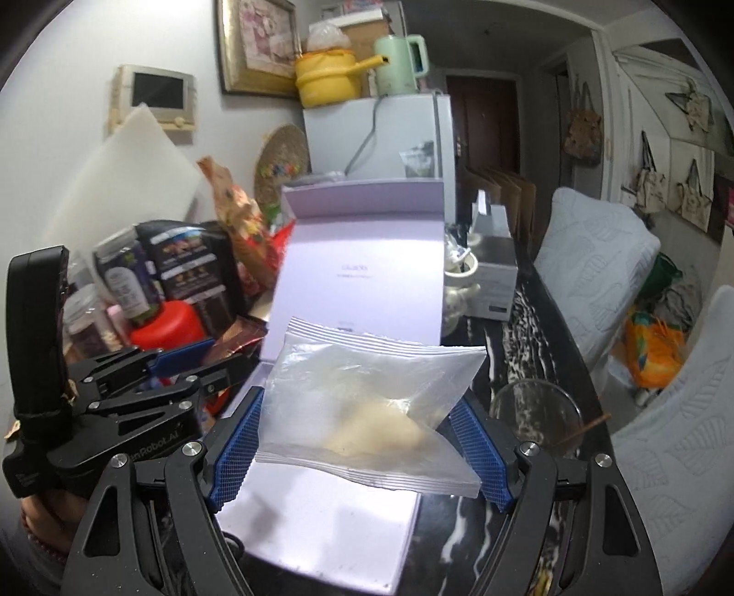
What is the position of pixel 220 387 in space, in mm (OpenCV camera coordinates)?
(-83, 45, 149)

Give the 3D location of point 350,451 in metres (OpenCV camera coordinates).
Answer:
(-0.004, 0.052, 0.097)

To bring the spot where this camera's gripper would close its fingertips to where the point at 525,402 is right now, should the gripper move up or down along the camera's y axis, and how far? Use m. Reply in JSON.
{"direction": "down", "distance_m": 0.041}

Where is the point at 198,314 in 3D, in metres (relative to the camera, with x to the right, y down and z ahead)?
(-0.240, 0.003, 0.368)

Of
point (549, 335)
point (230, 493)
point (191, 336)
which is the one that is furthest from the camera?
point (549, 335)

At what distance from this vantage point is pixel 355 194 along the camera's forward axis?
1.174 feet

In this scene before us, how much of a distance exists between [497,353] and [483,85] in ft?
12.528

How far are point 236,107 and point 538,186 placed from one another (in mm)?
3311

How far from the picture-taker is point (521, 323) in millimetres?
442

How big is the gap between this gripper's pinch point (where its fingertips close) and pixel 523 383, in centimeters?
16.7

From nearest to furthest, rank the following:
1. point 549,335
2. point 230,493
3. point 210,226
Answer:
1. point 230,493
2. point 210,226
3. point 549,335

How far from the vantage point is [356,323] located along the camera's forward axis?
33.3cm

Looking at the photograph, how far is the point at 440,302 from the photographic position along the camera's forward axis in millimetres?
317

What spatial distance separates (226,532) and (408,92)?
1.125 m

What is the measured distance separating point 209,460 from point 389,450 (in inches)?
2.45

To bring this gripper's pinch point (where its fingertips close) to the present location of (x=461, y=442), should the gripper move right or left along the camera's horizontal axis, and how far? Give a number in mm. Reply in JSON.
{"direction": "right", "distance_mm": 38}

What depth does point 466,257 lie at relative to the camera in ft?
1.178

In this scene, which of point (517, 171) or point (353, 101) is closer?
point (353, 101)

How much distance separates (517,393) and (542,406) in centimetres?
2.9

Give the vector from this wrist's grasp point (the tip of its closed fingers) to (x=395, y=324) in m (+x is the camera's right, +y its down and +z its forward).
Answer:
(0.038, -0.023, 0.193)

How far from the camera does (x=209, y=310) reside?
376 mm

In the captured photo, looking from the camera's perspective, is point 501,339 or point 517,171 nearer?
point 501,339

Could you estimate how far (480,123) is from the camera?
279.4cm

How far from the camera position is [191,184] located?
18.73 inches

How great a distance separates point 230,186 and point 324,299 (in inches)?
7.41

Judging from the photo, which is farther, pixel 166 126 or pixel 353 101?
pixel 353 101

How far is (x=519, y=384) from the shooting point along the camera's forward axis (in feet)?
0.700
